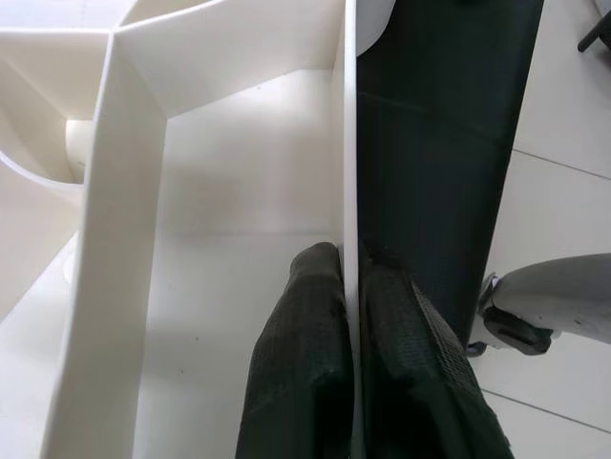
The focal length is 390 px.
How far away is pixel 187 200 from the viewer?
5.83 inches

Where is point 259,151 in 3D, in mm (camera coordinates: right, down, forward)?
(-18, -29, 149)

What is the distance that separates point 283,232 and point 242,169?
1.21 inches

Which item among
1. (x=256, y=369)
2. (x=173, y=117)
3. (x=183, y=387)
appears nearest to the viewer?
(x=256, y=369)

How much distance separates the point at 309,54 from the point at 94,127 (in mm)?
81

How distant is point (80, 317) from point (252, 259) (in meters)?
0.055

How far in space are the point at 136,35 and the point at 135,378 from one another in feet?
0.366

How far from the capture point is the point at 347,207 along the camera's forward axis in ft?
0.261

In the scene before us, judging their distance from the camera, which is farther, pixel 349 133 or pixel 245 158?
pixel 245 158

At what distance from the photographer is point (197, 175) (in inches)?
5.94

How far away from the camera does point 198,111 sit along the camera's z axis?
0.162 meters

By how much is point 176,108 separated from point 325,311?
12.8cm

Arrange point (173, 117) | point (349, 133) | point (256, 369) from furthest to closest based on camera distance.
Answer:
point (173, 117) > point (349, 133) > point (256, 369)

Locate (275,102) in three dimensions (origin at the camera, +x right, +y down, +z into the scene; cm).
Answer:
(-1.3, -4.9, 15.3)

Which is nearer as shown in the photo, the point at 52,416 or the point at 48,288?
the point at 52,416

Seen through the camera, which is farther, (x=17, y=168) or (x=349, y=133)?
(x=17, y=168)

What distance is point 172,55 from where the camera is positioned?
0.140 metres

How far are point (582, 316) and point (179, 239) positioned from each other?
0.397m

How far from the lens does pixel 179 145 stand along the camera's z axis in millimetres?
158

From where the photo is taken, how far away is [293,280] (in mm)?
80

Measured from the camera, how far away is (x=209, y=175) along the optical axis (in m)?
0.150

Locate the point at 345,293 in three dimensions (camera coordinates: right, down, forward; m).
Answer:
(0.007, 0.012, 0.073)

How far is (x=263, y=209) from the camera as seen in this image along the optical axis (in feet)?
0.462
